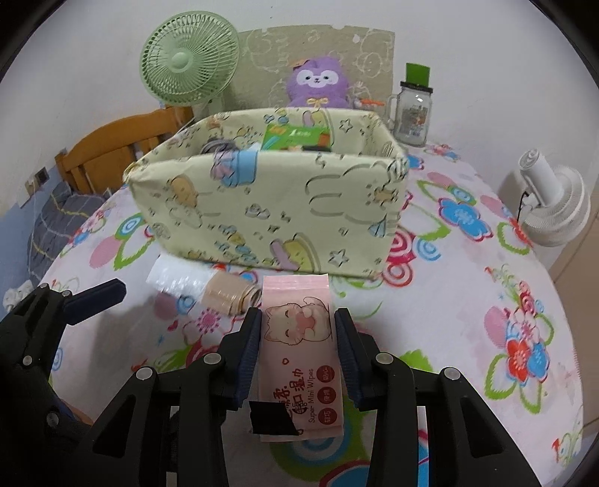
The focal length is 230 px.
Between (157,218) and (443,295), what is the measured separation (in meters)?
0.24

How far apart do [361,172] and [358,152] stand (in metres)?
0.15

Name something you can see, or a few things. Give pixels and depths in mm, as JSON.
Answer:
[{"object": "fabric basket", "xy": [270, 202], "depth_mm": 134}]

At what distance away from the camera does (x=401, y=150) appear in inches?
4.63

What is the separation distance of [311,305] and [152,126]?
77.3 centimetres

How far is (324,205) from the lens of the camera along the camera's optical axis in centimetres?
12.9

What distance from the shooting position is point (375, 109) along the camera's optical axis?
41.8 cm

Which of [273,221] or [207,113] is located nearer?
[273,221]

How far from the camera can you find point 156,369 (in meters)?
0.13

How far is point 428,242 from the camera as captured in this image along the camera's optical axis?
0.664 ft

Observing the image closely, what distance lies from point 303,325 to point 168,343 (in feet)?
0.34

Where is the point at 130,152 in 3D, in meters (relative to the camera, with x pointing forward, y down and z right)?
(0.624, -0.386, -0.618)

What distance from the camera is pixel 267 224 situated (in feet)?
0.48

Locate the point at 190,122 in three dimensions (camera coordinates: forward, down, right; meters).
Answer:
(0.552, -0.402, -0.319)

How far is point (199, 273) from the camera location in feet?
0.54

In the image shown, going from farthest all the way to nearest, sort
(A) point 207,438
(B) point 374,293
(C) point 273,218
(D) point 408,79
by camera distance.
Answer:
(D) point 408,79, (B) point 374,293, (C) point 273,218, (A) point 207,438

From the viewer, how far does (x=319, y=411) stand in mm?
92
